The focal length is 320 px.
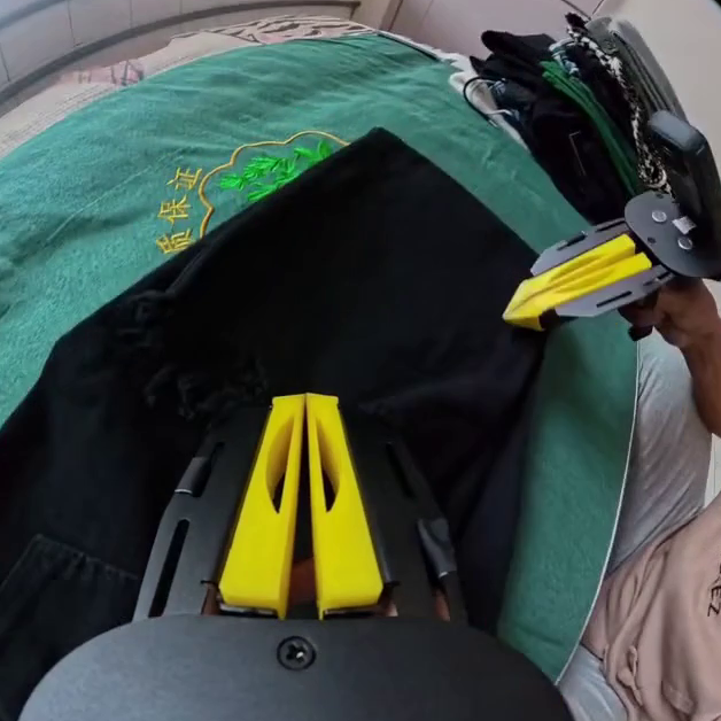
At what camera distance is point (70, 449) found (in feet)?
0.478

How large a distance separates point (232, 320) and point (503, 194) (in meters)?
0.496

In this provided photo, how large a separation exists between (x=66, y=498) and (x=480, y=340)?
14.80 inches

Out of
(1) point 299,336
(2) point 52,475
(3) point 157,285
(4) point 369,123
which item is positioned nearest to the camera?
(2) point 52,475

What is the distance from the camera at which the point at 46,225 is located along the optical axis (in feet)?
0.699

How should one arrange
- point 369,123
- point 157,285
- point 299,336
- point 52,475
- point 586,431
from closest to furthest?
1. point 52,475
2. point 157,285
3. point 299,336
4. point 586,431
5. point 369,123

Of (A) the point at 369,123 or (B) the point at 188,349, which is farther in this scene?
(A) the point at 369,123

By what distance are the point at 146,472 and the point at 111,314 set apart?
0.376 feet

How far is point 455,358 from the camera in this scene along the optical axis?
30.3 cm

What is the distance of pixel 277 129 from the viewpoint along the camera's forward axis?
1.231ft

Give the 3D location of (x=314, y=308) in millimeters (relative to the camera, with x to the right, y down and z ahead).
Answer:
(-38, -44, 268)

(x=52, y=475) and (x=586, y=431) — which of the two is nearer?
(x=52, y=475)

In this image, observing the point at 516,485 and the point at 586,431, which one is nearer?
the point at 516,485

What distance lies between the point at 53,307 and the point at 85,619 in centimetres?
25.8

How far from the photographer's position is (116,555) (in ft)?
0.449

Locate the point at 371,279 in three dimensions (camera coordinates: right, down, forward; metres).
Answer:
(0.011, -0.076, 0.302)

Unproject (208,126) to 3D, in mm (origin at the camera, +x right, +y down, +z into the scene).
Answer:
(-181, -316, 336)

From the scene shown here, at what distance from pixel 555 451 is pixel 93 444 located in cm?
43.3

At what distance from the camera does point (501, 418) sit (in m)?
0.298

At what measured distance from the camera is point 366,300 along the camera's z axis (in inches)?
11.48

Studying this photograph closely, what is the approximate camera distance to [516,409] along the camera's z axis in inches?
12.28

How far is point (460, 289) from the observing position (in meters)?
0.341

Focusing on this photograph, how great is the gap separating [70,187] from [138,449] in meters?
0.311
